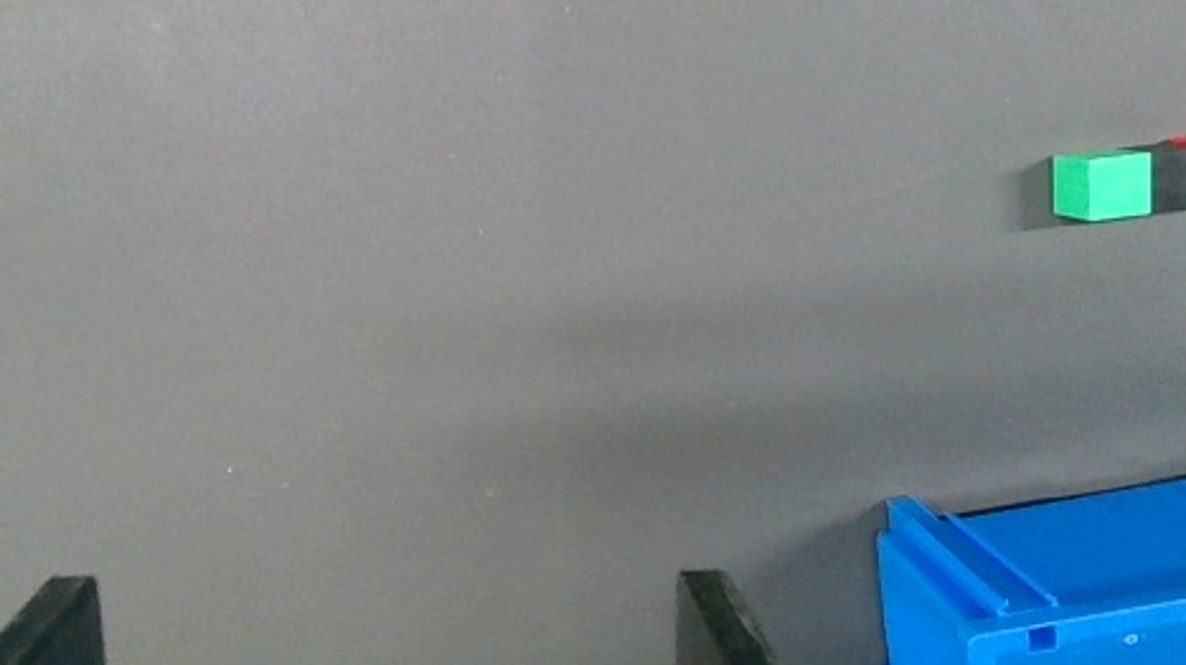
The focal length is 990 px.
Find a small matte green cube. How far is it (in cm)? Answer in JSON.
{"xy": [1098, 186], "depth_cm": 55.0}
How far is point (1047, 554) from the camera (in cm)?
53.9
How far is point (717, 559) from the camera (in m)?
0.614
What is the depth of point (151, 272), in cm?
58.0
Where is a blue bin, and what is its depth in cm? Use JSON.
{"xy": [1093, 618], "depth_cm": 46.8}
